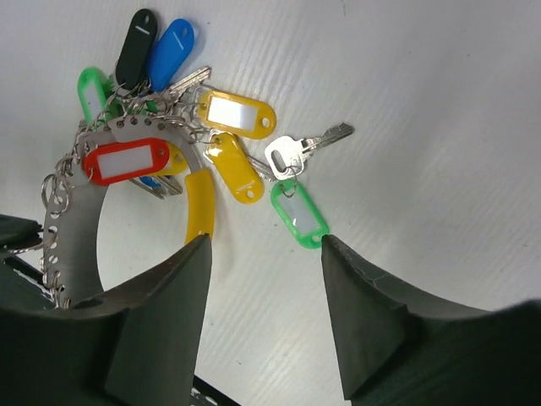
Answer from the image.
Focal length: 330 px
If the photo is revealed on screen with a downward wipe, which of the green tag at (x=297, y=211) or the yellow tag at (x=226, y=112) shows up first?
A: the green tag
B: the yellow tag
B
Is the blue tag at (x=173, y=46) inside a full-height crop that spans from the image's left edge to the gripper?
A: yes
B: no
A
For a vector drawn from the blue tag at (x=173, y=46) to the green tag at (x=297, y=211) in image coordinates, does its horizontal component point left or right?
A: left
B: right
B
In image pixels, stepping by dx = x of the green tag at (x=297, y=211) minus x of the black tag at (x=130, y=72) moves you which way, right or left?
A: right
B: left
A
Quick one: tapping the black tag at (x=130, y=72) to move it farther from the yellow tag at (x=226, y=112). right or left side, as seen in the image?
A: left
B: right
B
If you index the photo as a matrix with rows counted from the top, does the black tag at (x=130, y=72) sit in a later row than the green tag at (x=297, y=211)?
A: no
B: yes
A
